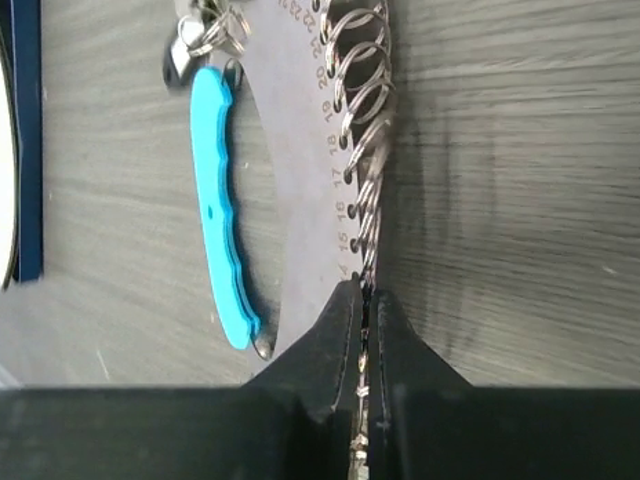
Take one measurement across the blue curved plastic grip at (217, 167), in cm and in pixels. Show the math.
Real span ≈ 11.4 cm
Endpoints: (205, 68), (240, 347)
Span in pixels = √((240 - 205)² + (347 - 68)²) = 281 px
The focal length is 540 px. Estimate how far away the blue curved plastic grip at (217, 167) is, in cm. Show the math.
Depth = focal length · real span / span in pixels = 540 · 11.4 / 281 = 21.9 cm
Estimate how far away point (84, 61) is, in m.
0.297
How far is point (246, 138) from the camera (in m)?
0.213
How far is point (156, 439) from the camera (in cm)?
3.2
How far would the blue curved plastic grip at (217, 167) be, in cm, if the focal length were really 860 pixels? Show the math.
Depth = focal length · real span / span in pixels = 860 · 11.4 / 281 = 34.9 cm
